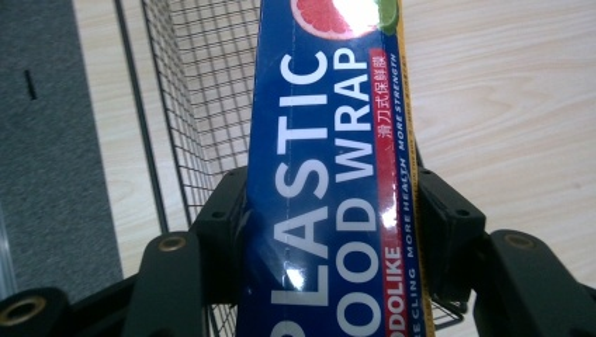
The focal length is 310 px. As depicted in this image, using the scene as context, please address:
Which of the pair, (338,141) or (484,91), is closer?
(338,141)

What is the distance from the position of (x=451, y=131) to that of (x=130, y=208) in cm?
29.3

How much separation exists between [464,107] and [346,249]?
26.3cm

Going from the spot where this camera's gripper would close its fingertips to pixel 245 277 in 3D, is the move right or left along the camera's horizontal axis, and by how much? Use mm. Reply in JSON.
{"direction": "left", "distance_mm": 23}

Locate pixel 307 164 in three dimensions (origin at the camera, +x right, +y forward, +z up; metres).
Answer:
(0.002, 0.081, 0.001)

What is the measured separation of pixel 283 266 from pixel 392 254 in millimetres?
27

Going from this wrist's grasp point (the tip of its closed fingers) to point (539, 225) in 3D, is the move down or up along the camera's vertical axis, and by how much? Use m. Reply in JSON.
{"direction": "down", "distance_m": 0.043}

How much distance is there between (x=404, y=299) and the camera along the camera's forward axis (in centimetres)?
7.0

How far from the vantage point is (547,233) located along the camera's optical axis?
26.9 centimetres

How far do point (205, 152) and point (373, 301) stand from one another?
22.4cm

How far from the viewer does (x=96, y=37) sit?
27.5cm

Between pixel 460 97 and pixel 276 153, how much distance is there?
0.261 m

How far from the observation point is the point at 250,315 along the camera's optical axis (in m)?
0.073

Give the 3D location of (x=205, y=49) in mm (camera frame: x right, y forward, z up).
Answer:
(-85, 279, 109)

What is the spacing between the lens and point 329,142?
82 mm

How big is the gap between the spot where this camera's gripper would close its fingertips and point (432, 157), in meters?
0.196

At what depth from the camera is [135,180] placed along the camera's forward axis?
0.860 ft

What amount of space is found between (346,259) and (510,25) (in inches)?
13.26

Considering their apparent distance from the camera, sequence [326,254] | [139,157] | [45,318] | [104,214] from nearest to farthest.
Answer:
[45,318] < [326,254] < [139,157] < [104,214]

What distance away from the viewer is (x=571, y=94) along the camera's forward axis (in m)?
0.288

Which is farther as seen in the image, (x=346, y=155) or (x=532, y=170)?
(x=532, y=170)

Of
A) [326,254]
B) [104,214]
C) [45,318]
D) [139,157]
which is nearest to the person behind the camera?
[45,318]

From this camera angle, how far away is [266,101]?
3.47 inches

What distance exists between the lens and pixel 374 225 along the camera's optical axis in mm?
75

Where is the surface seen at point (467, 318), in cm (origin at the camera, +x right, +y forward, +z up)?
(14.4, 25.8, -12.7)

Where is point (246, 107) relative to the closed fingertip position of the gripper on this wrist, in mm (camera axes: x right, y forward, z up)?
(-56, 160, 62)

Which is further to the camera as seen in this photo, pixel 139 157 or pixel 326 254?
pixel 139 157
